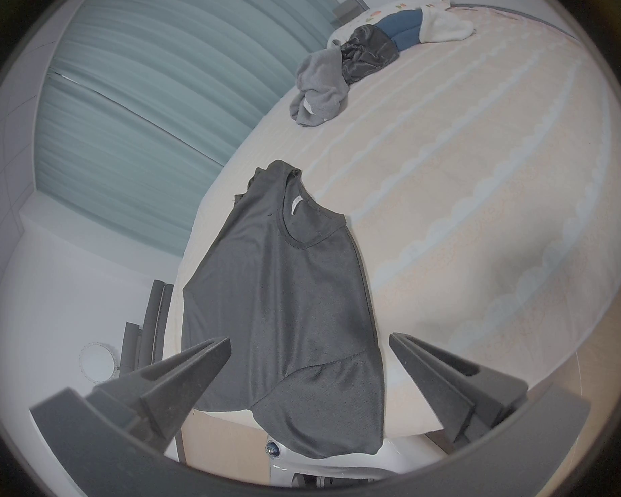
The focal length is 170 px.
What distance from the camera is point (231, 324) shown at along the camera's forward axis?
0.27m

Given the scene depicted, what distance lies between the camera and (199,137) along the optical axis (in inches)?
46.71

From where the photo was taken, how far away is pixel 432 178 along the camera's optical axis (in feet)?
0.47

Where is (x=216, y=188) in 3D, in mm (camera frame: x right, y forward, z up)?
(-597, 995, 384)

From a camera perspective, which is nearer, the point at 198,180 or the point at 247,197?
the point at 247,197

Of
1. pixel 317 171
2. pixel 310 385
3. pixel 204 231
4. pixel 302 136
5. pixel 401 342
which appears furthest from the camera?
pixel 204 231

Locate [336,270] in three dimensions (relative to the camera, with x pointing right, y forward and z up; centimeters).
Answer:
(2.6, 17.4, -2.2)

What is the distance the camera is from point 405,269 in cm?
13.5

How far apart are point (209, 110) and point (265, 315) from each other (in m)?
1.63

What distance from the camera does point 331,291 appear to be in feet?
0.55

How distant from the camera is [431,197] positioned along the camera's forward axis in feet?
0.46

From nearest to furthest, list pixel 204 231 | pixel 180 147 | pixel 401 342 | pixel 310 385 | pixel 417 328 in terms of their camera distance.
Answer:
pixel 401 342
pixel 417 328
pixel 310 385
pixel 204 231
pixel 180 147

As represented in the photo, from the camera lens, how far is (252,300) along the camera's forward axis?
25.7 cm

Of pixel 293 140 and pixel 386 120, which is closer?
pixel 386 120

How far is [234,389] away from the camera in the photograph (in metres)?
0.20

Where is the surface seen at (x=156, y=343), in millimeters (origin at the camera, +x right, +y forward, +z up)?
(-1746, 1408, -1080)

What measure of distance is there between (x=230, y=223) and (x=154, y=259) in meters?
2.52

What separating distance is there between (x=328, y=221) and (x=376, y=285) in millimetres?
95

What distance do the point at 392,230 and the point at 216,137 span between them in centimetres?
167.5

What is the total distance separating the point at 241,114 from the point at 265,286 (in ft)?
5.02

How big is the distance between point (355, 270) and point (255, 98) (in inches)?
62.15

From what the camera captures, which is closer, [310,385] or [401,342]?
[401,342]

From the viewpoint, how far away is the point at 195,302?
1.476 feet
